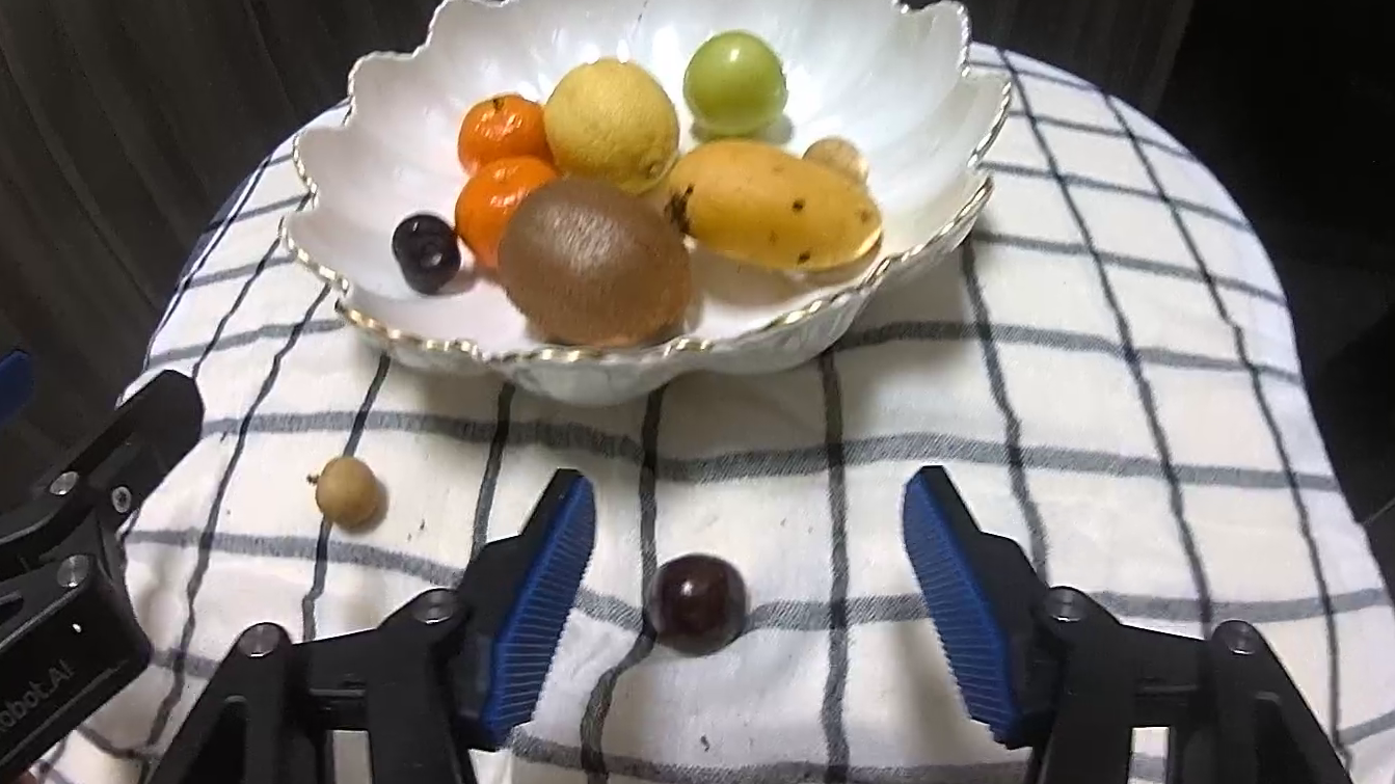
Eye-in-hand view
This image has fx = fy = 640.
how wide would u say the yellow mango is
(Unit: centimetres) 3.8 centimeters
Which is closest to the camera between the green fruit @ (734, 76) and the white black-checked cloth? the white black-checked cloth
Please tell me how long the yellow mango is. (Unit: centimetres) 7.3 centimeters
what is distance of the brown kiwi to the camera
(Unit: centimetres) 18.7 centimeters
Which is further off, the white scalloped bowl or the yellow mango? the white scalloped bowl
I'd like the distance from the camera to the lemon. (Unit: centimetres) 23.4 centimeters
